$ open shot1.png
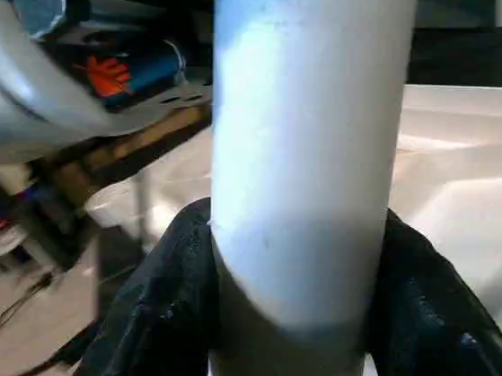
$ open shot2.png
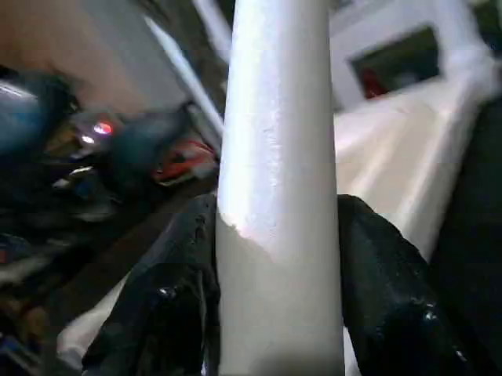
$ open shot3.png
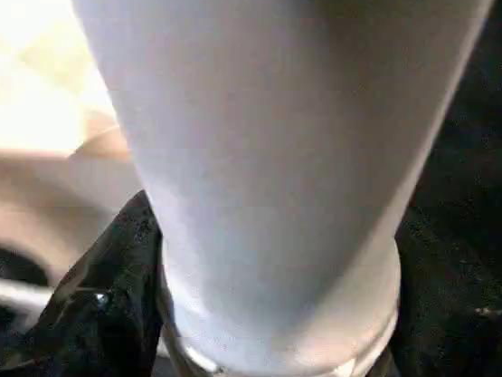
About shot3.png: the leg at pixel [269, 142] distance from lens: 0.046 m
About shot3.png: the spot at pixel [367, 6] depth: 0.037 m
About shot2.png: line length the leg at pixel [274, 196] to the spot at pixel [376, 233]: 0.027 m
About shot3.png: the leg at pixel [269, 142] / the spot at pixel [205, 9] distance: 0.017 m
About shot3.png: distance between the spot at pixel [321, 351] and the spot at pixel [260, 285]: 0.021 m
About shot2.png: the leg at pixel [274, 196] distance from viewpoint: 0.083 m
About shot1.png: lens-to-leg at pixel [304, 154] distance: 0.068 m
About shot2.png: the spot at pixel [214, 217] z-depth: 0.091 m
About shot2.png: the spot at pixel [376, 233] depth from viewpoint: 0.077 m
